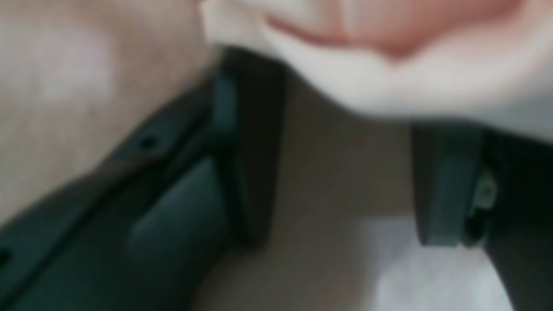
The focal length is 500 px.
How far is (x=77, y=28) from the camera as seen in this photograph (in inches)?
4.10

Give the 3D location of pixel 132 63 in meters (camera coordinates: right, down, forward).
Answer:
(-0.028, -0.019, 0.105)

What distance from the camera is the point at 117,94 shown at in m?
0.105

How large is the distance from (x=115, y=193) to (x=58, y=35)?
0.148 ft

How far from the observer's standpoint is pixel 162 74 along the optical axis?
0.105m

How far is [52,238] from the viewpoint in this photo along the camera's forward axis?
0.223ft

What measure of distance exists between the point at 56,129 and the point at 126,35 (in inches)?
0.87

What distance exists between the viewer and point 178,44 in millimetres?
105

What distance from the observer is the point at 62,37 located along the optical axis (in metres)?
0.104

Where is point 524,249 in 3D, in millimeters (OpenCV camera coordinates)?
(42, 16, 81)

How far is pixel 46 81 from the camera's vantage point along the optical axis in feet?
0.339

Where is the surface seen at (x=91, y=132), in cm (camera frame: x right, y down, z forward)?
(-3.5, -0.5, 10.4)

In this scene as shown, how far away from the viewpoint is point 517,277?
84mm

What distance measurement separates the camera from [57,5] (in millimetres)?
104
